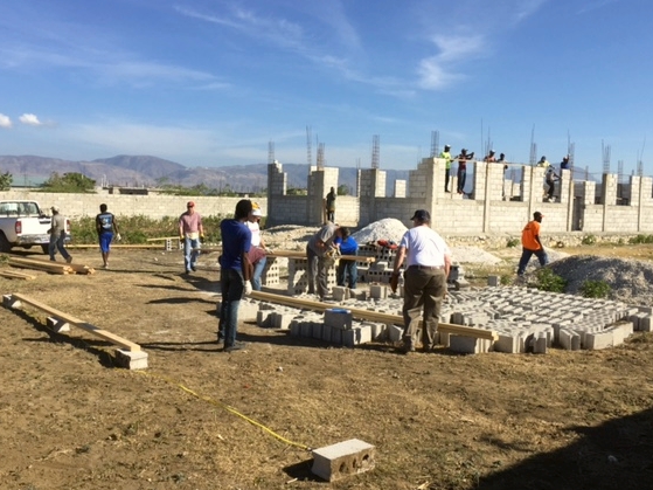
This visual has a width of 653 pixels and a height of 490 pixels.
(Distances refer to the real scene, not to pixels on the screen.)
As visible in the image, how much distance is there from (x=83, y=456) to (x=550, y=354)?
564 centimetres

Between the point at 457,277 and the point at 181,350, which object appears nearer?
the point at 181,350

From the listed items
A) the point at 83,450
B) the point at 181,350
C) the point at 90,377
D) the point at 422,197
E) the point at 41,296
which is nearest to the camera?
the point at 83,450

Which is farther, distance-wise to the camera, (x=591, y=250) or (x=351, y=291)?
(x=591, y=250)

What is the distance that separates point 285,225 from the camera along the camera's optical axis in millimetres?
29112

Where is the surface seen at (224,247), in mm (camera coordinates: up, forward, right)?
(-26, 7268, -1155)

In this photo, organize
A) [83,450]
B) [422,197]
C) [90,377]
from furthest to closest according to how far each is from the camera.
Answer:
1. [422,197]
2. [90,377]
3. [83,450]

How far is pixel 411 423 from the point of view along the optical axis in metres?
5.36

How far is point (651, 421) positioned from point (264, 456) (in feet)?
11.1

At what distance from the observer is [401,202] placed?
23.9 metres

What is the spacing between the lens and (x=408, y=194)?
24050mm

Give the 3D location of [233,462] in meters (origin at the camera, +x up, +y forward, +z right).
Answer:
(-1.52, 4.49, -0.65)

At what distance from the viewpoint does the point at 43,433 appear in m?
4.95

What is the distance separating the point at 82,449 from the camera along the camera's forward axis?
4646 mm

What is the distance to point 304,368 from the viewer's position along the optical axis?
697 centimetres

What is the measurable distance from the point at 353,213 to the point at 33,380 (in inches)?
1006

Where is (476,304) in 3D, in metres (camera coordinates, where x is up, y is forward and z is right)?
(-0.97, 10.44, 2.43)

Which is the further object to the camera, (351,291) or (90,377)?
(351,291)

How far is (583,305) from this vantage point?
10570mm

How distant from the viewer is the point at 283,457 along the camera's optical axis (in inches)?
182

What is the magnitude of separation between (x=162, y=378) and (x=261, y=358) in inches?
50.8

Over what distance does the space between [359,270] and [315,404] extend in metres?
8.37

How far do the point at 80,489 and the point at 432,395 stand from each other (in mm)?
3305
